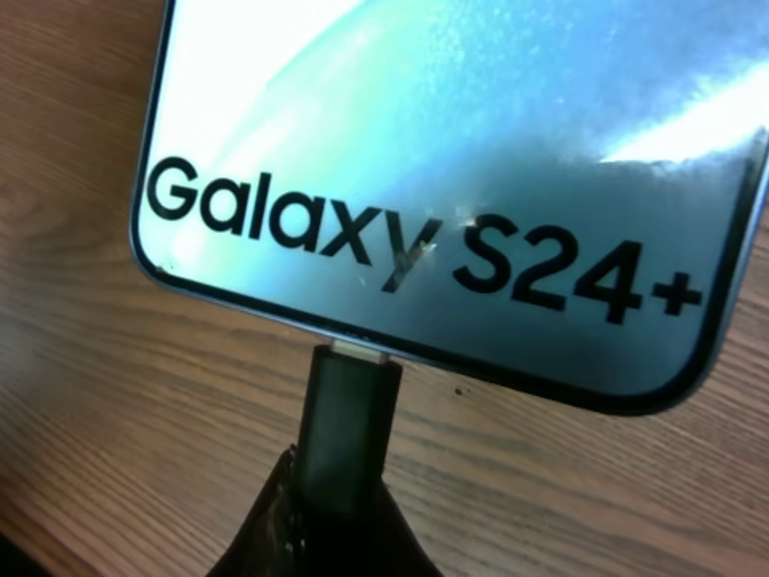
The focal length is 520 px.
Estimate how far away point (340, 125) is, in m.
0.064
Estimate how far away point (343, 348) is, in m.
0.069
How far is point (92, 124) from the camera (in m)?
0.326
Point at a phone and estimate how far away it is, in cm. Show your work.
Pixel: (455, 177)
Edges: (133, 206), (760, 206)
Size in pixels = 760 − 133 = 627 px
Actual size ≈ 7.6 cm
Depth = focal length × actual size / size in pixels = 520 × 7.6 / 627 = 6.3 cm
